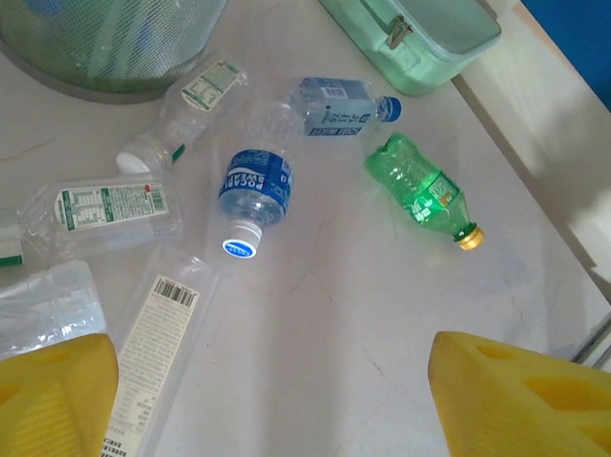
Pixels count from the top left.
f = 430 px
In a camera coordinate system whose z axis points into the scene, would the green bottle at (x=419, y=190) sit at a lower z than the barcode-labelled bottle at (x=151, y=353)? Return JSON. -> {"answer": "no"}
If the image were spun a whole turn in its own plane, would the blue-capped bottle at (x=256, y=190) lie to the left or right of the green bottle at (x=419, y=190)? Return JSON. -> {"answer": "left"}
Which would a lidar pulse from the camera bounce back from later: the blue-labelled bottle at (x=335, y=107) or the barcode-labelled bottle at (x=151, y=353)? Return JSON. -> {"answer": "the blue-labelled bottle"}
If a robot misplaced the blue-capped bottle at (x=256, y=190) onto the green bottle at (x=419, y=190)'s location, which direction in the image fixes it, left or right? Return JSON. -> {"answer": "left"}
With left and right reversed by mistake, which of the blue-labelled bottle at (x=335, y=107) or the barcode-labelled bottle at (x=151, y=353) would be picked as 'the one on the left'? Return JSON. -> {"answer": "the blue-labelled bottle"}
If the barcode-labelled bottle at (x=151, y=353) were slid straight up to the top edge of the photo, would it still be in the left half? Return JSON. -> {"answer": "yes"}
